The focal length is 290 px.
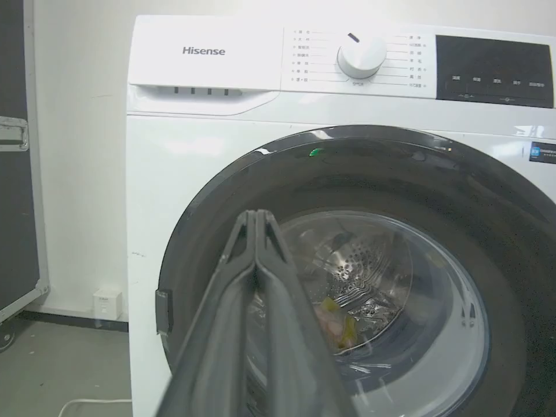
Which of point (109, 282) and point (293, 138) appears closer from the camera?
point (293, 138)

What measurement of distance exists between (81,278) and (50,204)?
299 mm

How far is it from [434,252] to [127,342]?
1060 mm

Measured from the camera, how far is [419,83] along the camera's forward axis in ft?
1.195

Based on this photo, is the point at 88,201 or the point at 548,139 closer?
the point at 548,139

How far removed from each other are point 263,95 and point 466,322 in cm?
41.6

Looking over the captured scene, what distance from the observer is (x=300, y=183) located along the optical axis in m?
0.350

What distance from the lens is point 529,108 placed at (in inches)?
14.35

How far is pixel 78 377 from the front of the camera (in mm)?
817

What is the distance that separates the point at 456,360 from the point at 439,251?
165 mm

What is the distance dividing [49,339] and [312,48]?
1262mm

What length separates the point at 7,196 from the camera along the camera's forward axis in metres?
0.809

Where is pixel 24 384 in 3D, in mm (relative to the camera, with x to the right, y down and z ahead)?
(-751, 524, 766)

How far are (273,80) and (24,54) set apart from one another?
0.969 meters

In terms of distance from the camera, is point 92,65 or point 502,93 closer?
point 502,93

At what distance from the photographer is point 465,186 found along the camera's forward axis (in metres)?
0.326

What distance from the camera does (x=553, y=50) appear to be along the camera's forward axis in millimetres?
365

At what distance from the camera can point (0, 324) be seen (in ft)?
2.826

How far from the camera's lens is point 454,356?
0.411 meters

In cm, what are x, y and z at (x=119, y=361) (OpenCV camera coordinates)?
(-52.1, 50.6, 89.7)

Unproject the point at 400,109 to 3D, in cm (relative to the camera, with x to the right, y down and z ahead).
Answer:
(15.5, -12.6, 36.6)
